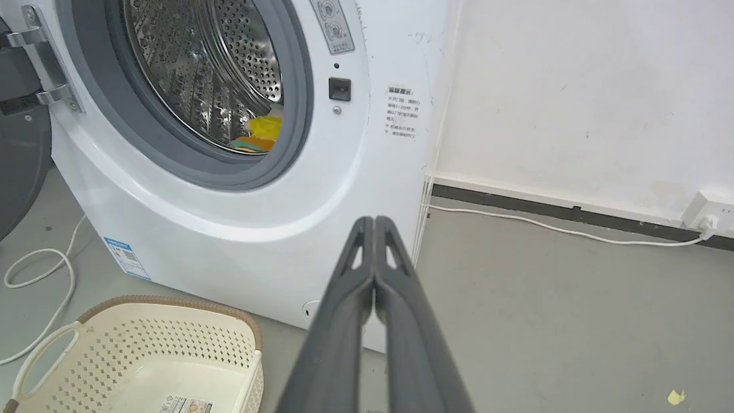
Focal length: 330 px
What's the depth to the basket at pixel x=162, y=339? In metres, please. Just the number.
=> 0.556
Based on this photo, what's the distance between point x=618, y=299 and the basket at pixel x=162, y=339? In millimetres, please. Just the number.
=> 933
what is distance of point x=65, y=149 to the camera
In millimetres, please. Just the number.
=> 492
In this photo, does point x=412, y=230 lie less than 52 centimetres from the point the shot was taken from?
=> yes
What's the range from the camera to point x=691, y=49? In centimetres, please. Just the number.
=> 61.8
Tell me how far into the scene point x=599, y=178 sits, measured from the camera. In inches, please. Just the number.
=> 32.2
